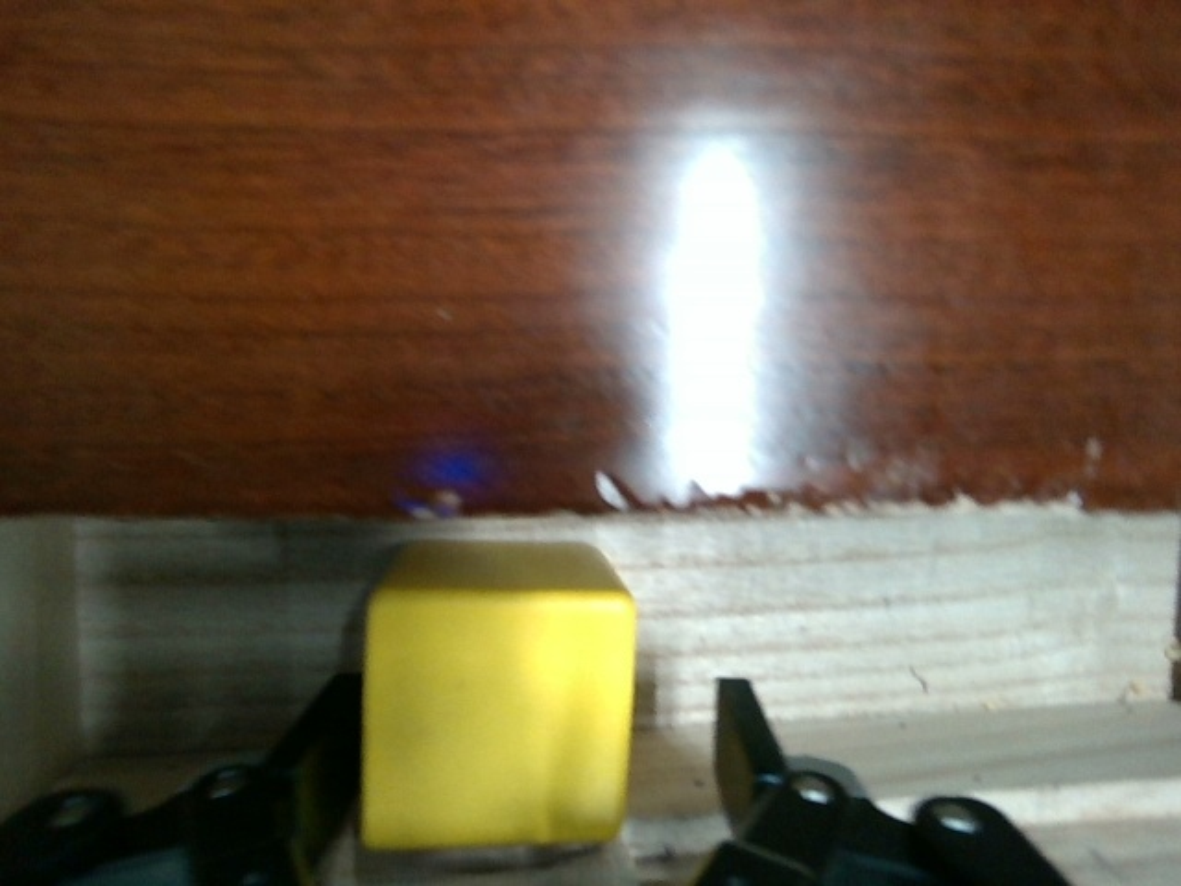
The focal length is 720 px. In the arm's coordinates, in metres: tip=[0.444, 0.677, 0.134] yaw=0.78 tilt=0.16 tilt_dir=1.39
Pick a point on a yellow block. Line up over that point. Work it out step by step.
Yellow block: pixel (499, 645)
Spot straight below the gripper: (548, 705)
Error right in the picture ≈ -0.011 m
Error up in the picture ≈ 0.023 m
Picture right, in the arm's axes = (cos(yaw), sin(yaw)) = (cos(0.78), sin(0.78)) = (0.711, 0.703)
Picture up, in the arm's axes = (-sin(yaw), cos(yaw)) = (-0.703, 0.711)
Move = error right × picture right + error up × picture up = -0.011 × (0.711, 0.703) + 0.023 × (-0.703, 0.711) = (-0.024, 0.009) m
New position = tip + move = (0.444, 0.677) + (-0.024, 0.009) = (0.420, 0.686) m
Length of the move = √((-0.024)² + 0.009²) = 0.026 m
Lined up to begin with (within 0.02 m)? 0.026 ≥ 0.02, so no
